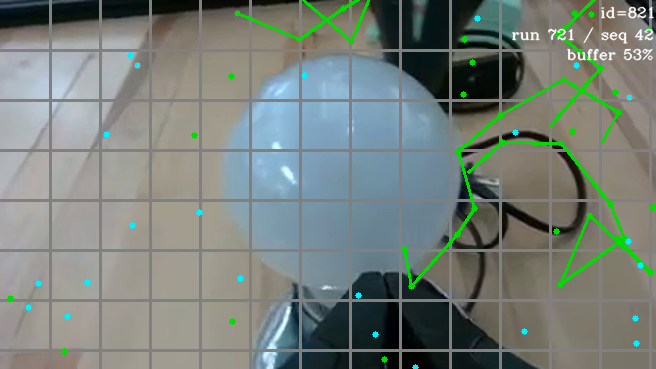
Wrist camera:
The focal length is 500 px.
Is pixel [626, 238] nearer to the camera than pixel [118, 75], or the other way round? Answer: Pixel [626, 238].
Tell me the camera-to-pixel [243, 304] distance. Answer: 0.248 meters.
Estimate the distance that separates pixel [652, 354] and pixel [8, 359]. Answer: 0.300 meters.
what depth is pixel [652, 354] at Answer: 0.211 meters.
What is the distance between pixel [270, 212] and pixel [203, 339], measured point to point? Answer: 0.144 meters.
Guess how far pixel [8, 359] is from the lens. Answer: 0.237 meters.
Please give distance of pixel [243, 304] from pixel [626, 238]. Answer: 0.204 meters.
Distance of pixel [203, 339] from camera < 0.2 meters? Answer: No.
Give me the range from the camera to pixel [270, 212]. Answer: 0.119 meters.
